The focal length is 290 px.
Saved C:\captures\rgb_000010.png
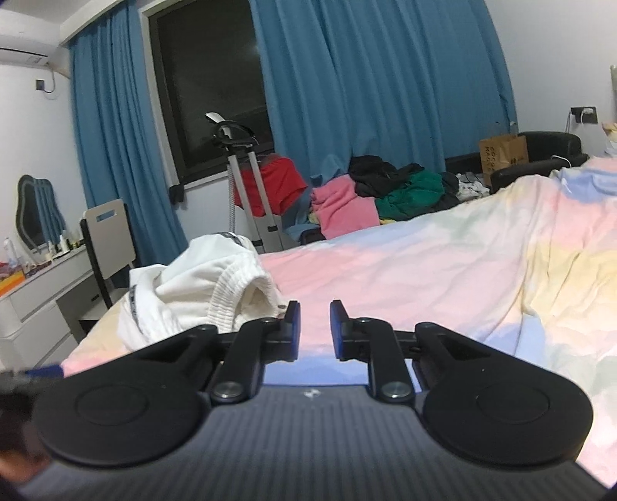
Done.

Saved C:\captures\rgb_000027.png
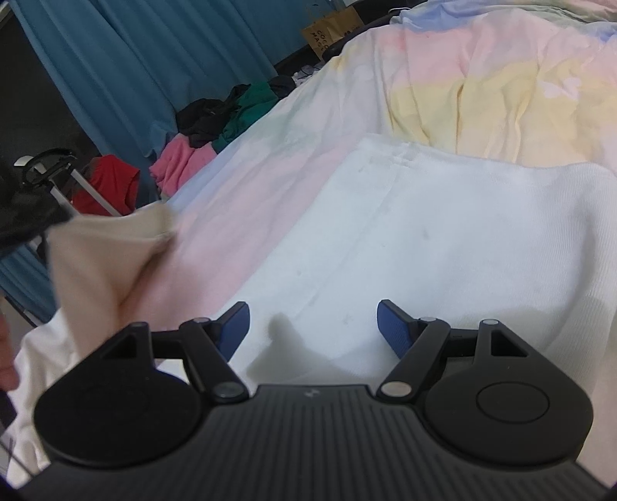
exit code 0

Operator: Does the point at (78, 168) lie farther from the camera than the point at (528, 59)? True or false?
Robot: true
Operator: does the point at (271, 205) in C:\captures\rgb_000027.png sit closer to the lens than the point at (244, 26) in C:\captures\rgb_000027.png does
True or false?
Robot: true
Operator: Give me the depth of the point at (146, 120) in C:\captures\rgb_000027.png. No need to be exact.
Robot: 1.2 m, roughly.
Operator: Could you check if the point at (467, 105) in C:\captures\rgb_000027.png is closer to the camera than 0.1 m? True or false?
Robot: false
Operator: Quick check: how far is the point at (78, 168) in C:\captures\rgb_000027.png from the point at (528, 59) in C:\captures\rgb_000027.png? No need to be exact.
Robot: Roughly 1.4 m in a straight line.
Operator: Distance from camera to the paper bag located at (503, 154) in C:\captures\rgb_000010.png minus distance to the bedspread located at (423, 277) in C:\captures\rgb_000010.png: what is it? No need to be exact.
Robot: It's 0.8 m deeper.
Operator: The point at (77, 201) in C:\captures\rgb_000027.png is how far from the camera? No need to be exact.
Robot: Close to 0.9 m.
